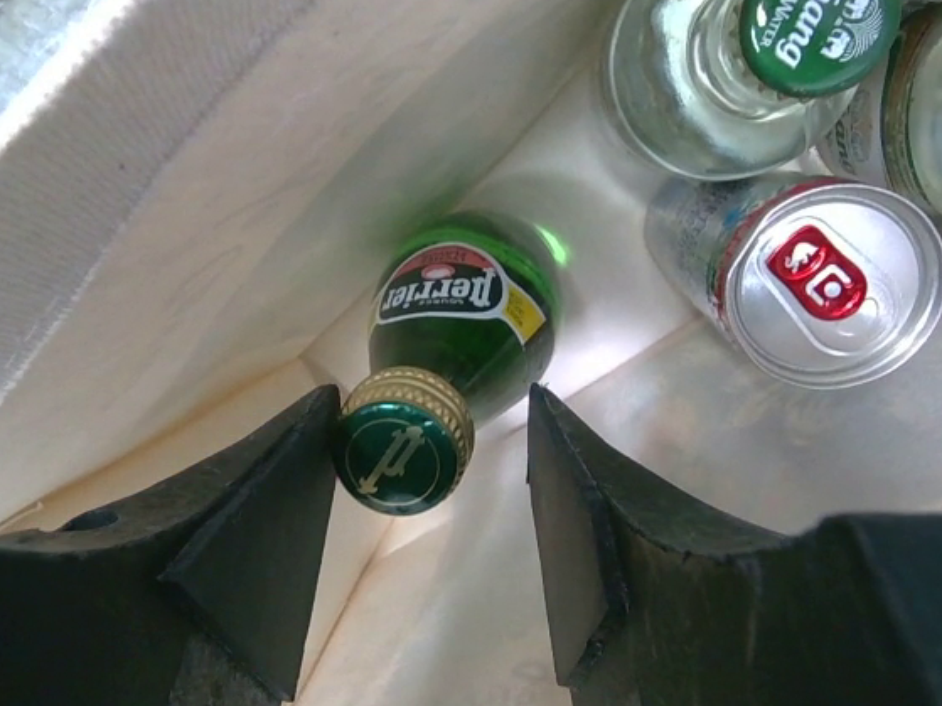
Prompt: If the arm adds an item to the left end of the row formed by the silver can at x=818, y=272 and the green Perrier bottle at x=465, y=305, which one does it go next to, the green Perrier bottle at x=465, y=305 or the silver can at x=818, y=272?
Response: the green Perrier bottle

Prompt: After trading the spots of the green Perrier bottle at x=465, y=305 and the silver can at x=818, y=272, which way would the green Perrier bottle at x=465, y=305 have moved in the picture, left or right?
Response: right

